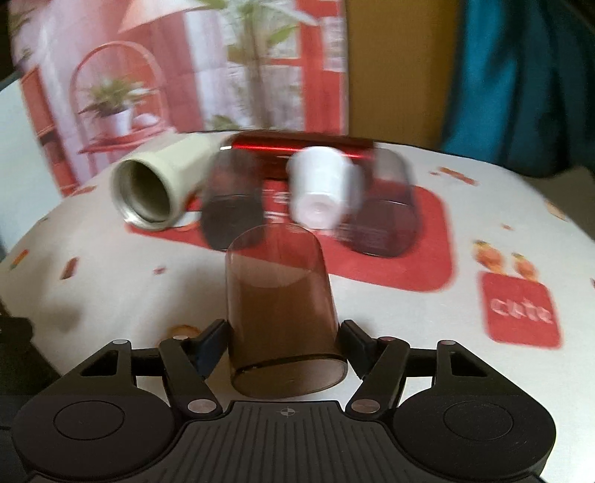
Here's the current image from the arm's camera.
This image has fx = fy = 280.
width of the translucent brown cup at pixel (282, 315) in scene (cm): 5.0
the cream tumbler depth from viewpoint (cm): 30.4
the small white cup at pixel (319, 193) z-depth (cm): 22.9
